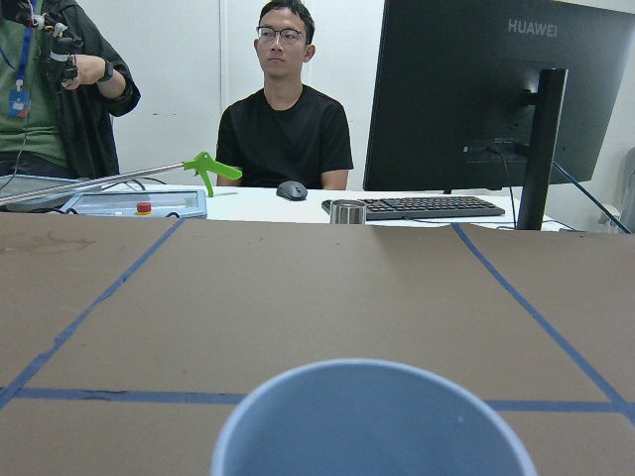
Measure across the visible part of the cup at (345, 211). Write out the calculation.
Real size ~ 5.5 cm
Edge pixels: (329, 211), (365, 211)
Apparent size = 365 - 329 = 36 px
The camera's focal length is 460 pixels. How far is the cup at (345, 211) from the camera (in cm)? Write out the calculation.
Depth = focal length * real size / apparent size = 460 * 5.5 / 36 = 70.3 cm
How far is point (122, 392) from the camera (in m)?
0.297
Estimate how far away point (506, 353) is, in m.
0.361
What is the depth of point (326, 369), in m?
0.194
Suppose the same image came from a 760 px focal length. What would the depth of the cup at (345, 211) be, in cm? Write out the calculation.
Depth = focal length * real size / apparent size = 760 * 5.5 / 36 = 116.1 cm
